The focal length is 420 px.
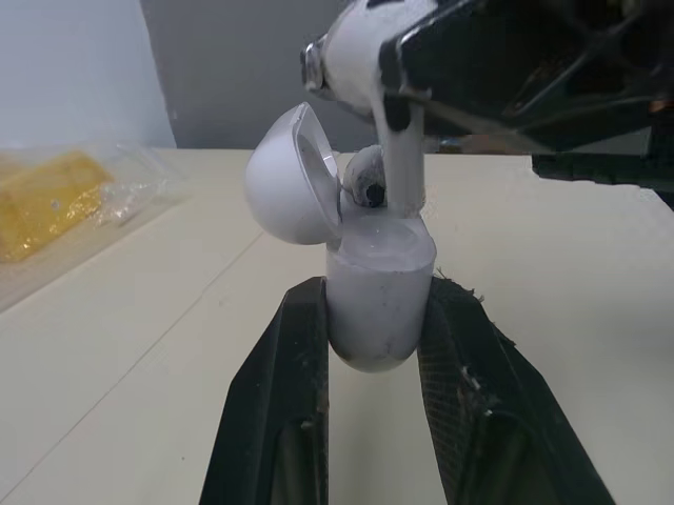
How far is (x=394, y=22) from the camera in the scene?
0.202ft

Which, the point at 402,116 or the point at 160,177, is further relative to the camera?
the point at 160,177

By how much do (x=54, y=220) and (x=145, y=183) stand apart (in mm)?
130

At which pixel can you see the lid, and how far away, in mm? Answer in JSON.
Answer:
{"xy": [286, 177], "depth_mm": 65}

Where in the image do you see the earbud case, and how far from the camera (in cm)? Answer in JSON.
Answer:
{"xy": [375, 305], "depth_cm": 7.6}

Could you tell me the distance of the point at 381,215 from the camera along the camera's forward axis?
76 mm

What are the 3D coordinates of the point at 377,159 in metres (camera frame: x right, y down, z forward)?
(0.007, -0.017, 0.074)

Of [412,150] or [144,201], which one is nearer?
[412,150]

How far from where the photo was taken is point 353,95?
69 millimetres

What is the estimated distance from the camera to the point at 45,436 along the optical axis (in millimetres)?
225

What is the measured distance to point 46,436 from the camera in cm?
22.5

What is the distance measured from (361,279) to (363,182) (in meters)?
0.018

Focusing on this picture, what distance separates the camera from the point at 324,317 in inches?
3.07

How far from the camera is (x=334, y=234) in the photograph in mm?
72

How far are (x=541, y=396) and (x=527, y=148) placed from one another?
3.8cm

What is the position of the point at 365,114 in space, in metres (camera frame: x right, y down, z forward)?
(0.005, -0.024, 0.071)

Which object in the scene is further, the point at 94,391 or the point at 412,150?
the point at 94,391

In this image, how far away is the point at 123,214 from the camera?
471 mm

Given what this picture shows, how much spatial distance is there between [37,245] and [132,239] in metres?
0.092
